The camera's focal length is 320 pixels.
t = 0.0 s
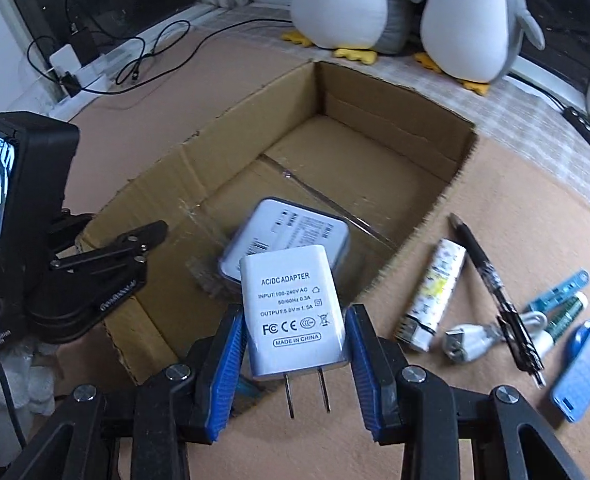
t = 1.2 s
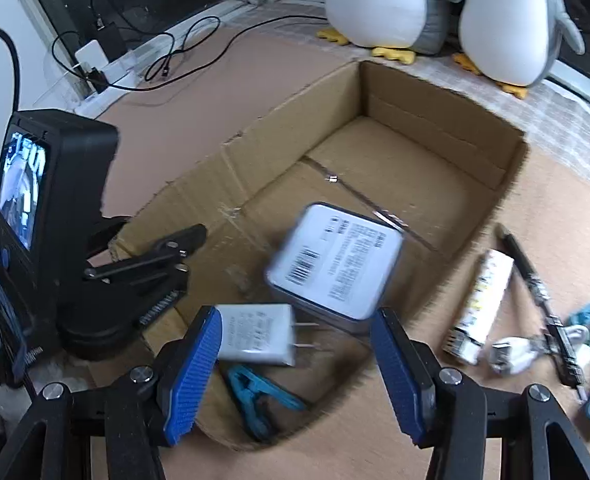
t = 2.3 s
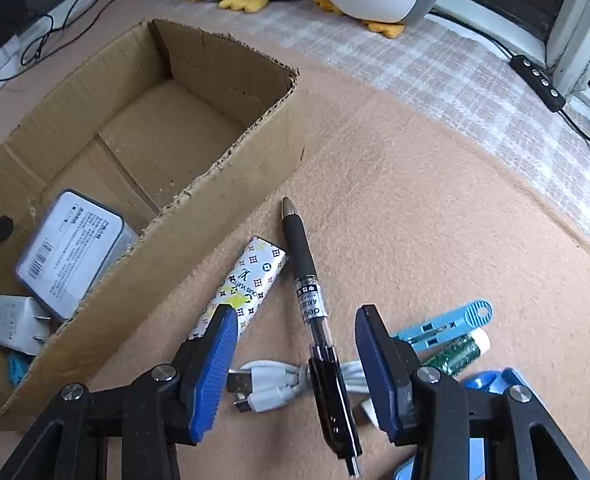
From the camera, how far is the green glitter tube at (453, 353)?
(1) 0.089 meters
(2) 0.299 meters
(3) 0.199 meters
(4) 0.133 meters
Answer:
(4)
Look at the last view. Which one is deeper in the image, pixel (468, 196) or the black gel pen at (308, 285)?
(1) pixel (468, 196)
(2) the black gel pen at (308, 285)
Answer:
(1)
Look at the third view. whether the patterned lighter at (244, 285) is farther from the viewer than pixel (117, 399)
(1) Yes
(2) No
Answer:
(1)
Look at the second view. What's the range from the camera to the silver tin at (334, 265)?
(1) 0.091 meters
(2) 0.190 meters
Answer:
(2)
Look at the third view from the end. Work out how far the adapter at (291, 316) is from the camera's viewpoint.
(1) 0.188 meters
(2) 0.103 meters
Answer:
(2)
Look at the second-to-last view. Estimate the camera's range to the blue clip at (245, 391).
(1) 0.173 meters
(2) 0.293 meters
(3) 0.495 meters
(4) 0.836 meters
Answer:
(1)
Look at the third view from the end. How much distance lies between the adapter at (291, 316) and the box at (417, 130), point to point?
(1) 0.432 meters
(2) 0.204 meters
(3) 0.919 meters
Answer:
(2)
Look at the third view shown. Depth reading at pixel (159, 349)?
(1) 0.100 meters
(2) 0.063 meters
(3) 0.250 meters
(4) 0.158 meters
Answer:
(4)
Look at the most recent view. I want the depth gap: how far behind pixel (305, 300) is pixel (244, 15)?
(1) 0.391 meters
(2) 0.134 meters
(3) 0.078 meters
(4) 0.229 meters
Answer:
(2)
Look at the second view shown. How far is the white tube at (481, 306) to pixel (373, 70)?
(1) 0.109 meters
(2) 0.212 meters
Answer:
(2)
